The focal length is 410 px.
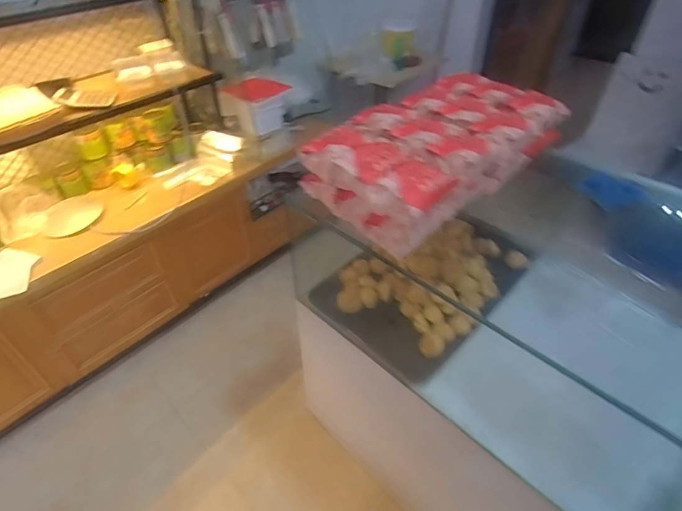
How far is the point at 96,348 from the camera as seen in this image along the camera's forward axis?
1.624m

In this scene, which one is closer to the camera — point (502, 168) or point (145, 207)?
point (502, 168)

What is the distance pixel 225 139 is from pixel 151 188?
389 millimetres

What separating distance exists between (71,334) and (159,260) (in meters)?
0.411

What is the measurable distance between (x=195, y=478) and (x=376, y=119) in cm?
136.4

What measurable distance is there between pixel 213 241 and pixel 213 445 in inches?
33.37

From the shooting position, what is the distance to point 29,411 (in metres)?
1.554

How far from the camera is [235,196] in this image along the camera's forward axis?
1.854 meters

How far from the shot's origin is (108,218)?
5.034 feet

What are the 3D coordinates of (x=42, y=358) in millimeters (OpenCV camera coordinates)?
(-1082, 371, 1473)

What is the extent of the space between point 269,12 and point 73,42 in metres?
0.755

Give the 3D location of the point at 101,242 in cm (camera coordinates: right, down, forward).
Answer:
(-81.5, -4.5, 137.2)

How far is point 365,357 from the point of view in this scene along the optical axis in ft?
3.501

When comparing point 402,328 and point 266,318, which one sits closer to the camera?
point 402,328

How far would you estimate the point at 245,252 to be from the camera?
200.7cm

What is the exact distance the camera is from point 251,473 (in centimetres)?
149.9

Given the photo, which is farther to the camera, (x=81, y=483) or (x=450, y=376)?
(x=81, y=483)

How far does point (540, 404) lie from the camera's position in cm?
88.2

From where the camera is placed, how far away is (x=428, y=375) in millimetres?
979

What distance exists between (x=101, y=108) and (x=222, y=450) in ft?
4.173

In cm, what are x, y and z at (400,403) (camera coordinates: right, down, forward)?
(14.5, 36.5, 104.6)

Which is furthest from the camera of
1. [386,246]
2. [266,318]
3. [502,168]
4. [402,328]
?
[266,318]

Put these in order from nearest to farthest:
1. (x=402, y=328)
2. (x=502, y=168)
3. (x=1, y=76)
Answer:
(x=502, y=168), (x=402, y=328), (x=1, y=76)
